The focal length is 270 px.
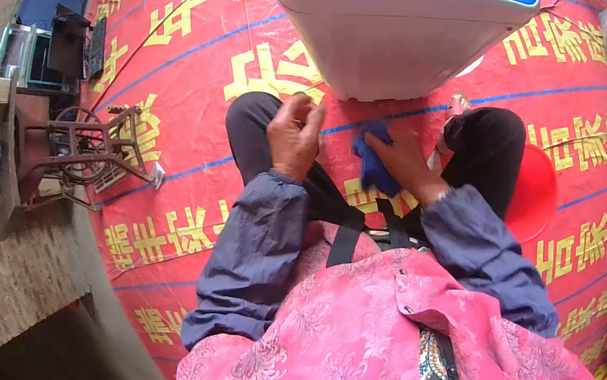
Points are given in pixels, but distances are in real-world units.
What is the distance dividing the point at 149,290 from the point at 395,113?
1.555m

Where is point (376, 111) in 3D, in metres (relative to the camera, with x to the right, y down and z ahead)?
(0.272, -0.298, 0.961)

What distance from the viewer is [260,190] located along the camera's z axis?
1.104 ft

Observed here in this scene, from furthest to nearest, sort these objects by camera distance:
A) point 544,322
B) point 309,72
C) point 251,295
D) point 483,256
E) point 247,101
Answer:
point 309,72, point 247,101, point 251,295, point 483,256, point 544,322

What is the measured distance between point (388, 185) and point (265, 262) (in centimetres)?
24.1

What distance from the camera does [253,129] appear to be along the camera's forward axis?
1.528 ft

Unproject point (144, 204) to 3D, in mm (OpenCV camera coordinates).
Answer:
(-802, 69, 1172)

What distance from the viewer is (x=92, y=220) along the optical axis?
1.313 meters

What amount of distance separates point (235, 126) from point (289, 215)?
238mm

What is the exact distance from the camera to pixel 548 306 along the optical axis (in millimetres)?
176

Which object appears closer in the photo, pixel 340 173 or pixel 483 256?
pixel 483 256

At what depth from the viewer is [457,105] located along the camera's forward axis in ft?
2.625

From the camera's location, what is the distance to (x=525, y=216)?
1.951ft

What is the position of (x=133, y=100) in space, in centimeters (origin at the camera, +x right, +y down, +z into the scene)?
(-89.6, -45.4, 112.9)

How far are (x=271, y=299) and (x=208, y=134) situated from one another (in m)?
0.869

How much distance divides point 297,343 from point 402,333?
8.7cm

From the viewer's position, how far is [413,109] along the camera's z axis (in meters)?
0.911

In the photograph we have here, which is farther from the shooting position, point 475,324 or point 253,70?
point 253,70

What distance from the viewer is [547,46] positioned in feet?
2.271

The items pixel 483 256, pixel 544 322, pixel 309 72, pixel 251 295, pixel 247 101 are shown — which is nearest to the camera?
pixel 544 322

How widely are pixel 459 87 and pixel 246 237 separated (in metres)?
0.931

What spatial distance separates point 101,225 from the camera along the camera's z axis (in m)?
1.297

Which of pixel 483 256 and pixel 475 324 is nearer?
pixel 475 324
